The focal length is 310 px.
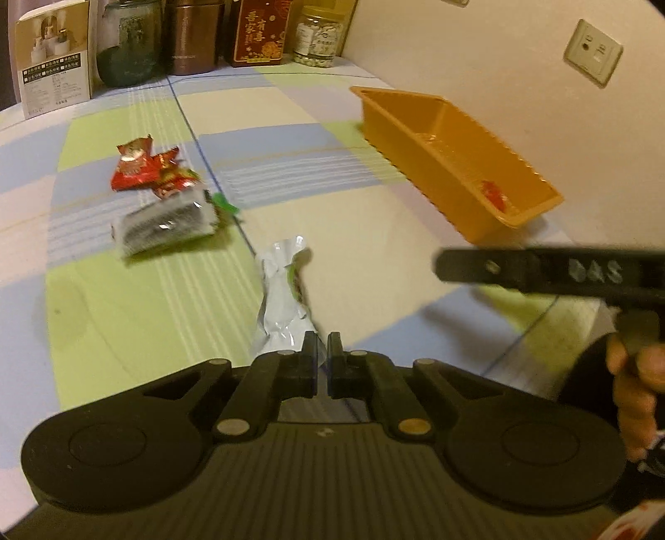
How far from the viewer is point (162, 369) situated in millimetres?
166

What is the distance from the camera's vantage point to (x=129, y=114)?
13.32 inches

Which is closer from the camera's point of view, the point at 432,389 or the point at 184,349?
the point at 432,389

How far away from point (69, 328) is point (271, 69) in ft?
1.855

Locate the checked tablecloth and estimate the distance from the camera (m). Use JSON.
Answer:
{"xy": [353, 233], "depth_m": 0.279}

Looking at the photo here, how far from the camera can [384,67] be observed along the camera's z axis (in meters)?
0.609

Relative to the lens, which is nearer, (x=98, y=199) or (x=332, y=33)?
(x=98, y=199)

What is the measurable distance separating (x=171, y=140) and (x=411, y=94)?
1.126 ft

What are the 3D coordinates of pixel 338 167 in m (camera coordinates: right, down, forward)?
(0.017, -0.109, 0.342)

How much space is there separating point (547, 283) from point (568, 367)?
24.4 cm

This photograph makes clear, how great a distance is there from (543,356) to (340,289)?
0.702 ft

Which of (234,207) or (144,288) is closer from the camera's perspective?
(144,288)

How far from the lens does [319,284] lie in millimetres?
236

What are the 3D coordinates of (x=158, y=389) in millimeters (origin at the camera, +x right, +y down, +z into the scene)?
(-46, 35, 72)

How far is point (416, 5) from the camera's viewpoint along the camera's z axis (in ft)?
1.520

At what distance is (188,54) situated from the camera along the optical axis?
1.379 feet

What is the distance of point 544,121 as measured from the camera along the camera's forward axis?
37.3 centimetres

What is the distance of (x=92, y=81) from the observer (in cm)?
33.3
